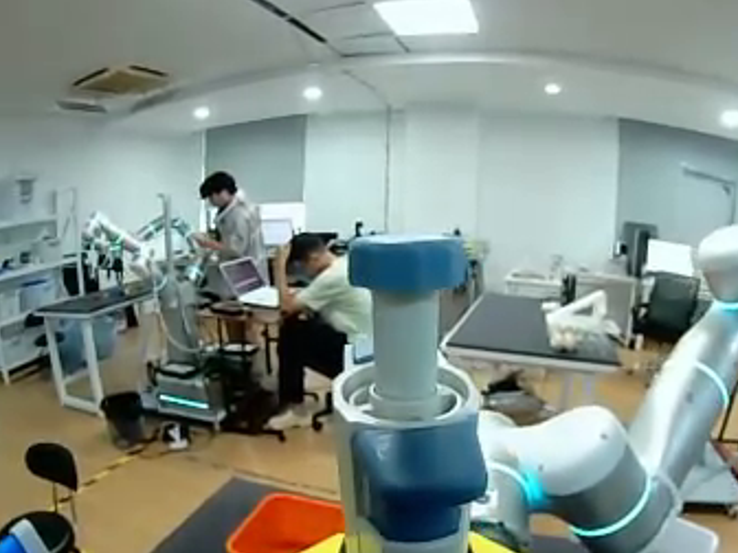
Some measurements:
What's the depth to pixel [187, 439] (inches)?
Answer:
96.8 in
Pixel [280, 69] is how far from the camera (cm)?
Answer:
385.0 cm
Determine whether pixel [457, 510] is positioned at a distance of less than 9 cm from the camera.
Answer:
Yes
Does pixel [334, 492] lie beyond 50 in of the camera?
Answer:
Yes
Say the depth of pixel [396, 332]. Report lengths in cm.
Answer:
7.1 cm
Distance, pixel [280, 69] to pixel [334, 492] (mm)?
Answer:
3485 mm
